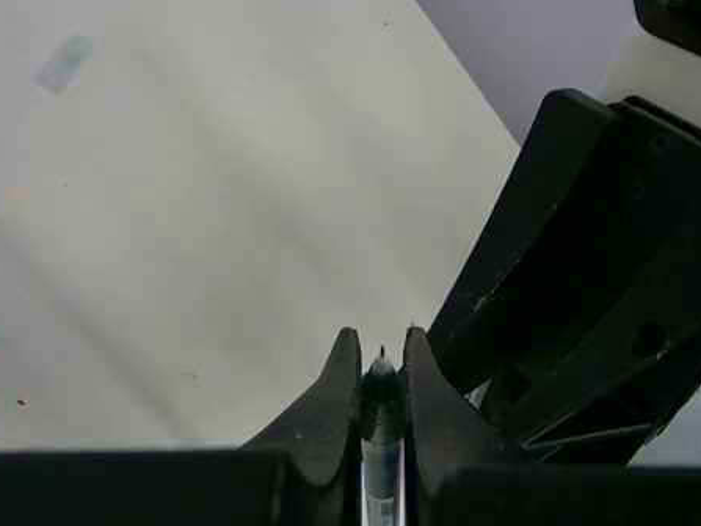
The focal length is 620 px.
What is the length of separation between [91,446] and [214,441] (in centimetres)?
6.1

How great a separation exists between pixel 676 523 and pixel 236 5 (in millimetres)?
494

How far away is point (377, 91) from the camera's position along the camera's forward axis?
0.547 meters

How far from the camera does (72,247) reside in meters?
0.316

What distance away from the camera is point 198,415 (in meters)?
0.324

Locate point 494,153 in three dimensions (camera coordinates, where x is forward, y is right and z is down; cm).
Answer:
(64.8, 15.4, -11.7)

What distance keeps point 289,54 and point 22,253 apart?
26.8 cm

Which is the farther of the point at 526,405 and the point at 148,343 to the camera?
the point at 148,343

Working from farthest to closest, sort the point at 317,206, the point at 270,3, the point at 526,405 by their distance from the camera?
the point at 270,3
the point at 317,206
the point at 526,405

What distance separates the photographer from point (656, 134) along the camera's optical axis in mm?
159

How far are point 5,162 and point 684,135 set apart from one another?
0.986ft

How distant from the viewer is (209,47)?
431 millimetres

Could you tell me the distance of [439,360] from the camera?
173 mm

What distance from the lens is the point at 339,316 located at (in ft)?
1.360

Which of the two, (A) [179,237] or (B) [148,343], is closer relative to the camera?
(B) [148,343]

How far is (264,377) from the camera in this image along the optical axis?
1.175 ft

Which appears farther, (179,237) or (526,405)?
(179,237)

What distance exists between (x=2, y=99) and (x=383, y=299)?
262mm

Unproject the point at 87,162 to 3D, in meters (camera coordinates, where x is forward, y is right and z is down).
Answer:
(0.338, -0.141, -0.054)

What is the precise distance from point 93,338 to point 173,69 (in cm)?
18.8

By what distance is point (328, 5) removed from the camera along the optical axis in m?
0.549

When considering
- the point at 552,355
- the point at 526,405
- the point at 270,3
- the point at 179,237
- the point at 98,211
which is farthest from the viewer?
the point at 270,3

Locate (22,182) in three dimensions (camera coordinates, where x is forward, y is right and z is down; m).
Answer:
(0.312, -0.161, -0.039)
